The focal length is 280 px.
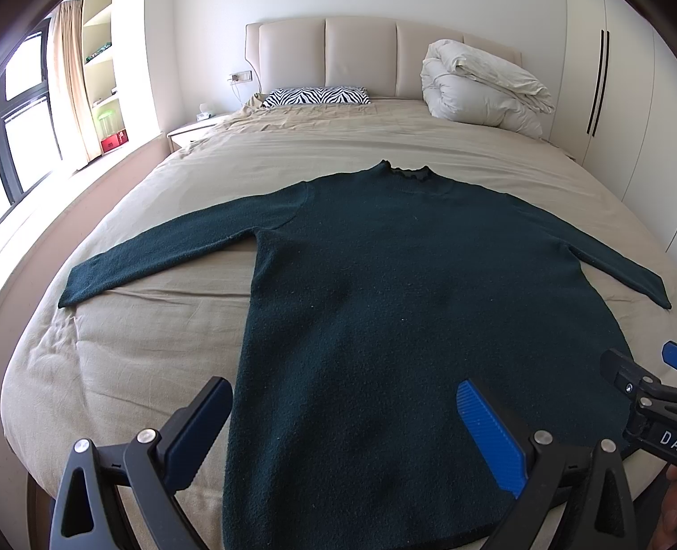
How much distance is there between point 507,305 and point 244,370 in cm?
22.8

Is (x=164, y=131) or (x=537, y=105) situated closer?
(x=537, y=105)

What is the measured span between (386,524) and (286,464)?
69 millimetres

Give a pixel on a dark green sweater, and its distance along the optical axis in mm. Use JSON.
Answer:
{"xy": [387, 310], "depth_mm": 208}

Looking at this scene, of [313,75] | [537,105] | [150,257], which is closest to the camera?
[150,257]

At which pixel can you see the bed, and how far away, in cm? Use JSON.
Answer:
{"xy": [134, 347], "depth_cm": 21.4}

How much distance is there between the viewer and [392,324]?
0.199 meters

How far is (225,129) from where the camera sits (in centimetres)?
92.9

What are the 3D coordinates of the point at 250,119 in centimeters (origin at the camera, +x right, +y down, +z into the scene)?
(-39.2, -70.0, 103.6)

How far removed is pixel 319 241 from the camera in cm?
28.0

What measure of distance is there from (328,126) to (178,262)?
0.761 metres

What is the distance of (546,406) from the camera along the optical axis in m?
0.143

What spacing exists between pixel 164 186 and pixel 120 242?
21.5 cm

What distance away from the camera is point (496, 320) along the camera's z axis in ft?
0.673

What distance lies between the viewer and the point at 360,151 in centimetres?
61.1

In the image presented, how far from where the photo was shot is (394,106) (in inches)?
50.45

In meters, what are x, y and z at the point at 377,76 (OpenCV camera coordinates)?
(0.239, -1.299, 1.426)

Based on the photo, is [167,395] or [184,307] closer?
[167,395]

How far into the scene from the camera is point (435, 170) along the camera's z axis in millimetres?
537
